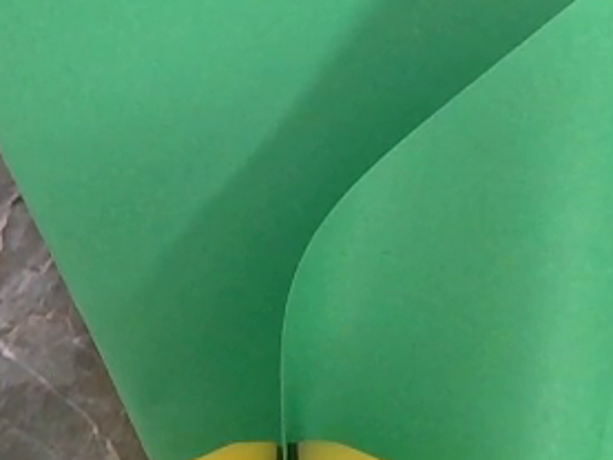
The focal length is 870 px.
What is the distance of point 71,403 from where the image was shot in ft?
0.34

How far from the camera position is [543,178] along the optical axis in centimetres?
10.5

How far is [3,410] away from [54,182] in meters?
0.03

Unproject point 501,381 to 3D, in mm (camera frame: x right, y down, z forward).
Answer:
(23, 18, 105)

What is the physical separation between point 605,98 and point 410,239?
0.03 meters

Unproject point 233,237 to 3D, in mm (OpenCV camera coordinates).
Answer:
(-9, 1, 103)

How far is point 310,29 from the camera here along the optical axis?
0.340 feet

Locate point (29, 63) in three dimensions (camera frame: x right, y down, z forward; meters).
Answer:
(-0.032, -0.020, 0.099)

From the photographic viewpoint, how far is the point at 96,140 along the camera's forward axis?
101 millimetres

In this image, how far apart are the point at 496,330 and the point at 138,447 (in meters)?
0.04

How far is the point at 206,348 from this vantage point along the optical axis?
0.10m

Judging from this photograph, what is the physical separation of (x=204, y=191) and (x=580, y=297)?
4.7 cm

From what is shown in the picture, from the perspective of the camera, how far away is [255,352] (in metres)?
0.10

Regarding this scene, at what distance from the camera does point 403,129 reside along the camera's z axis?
4.16 inches

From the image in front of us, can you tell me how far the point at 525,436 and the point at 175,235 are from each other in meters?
0.05

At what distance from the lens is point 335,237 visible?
0.339 ft

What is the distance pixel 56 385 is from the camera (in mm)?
103
